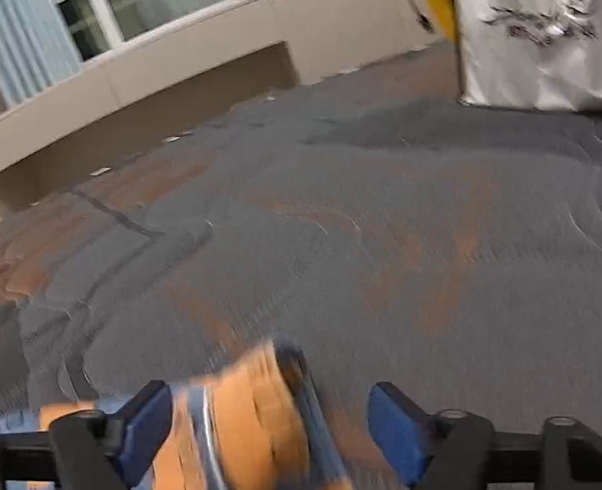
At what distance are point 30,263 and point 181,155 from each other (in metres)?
0.431

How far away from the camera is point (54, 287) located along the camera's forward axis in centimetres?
53.7

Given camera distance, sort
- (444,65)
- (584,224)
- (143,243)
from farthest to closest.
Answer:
1. (444,65)
2. (143,243)
3. (584,224)

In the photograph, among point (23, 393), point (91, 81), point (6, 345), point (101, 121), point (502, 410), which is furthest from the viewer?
point (101, 121)

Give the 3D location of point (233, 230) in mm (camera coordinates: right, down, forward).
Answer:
(-66, -15, 489)

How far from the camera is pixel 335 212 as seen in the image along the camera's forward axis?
0.445 m

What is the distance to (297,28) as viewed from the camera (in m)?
1.721

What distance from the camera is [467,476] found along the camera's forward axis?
0.231ft

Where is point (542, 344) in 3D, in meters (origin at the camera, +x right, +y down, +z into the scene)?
(0.114, 0.045, 0.213)

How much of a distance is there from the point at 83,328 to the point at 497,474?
0.393 meters

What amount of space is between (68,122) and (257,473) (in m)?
1.858

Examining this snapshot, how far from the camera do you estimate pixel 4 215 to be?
5.968ft

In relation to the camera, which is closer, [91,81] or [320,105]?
[320,105]

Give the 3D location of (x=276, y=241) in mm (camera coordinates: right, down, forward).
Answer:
(-21, -3, 429)

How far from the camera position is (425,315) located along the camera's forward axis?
266mm

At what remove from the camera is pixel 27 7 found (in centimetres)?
188.2

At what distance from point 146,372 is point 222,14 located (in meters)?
1.650

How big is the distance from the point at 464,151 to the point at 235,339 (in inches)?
11.95

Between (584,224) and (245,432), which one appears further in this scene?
(584,224)

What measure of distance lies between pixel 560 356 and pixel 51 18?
7.857ft

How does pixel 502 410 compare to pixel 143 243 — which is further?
pixel 143 243

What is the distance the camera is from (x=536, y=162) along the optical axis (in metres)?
0.390

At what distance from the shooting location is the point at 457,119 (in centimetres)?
58.2
